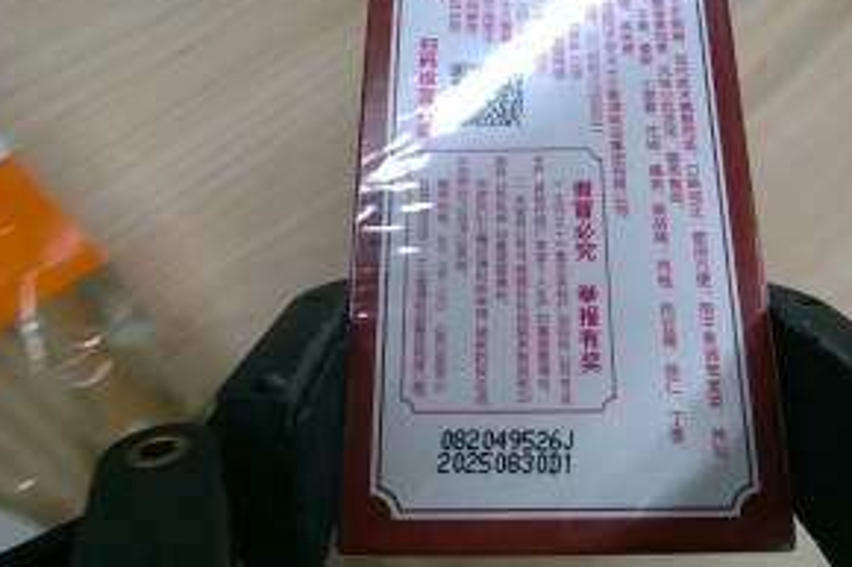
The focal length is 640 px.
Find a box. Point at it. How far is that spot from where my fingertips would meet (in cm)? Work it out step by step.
Where the fingertips would meet: at (550, 327), depth ≈ 11.4 cm
Box: at (562, 430), depth ≈ 8.4 cm
Forward = object depth − fingertip depth = 8.4 − 11.4 = -3.0 cm
Right of the fingertips ≈ -0.1 cm
Down from the fingertips ≈ 1.2 cm
Total distance = √(forward² + right² + down²) = √((-3.0)² + (-0.1)² + 1.2²) = 3.2 cm
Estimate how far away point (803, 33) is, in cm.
22.5
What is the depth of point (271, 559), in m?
0.071
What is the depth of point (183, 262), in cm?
18.3
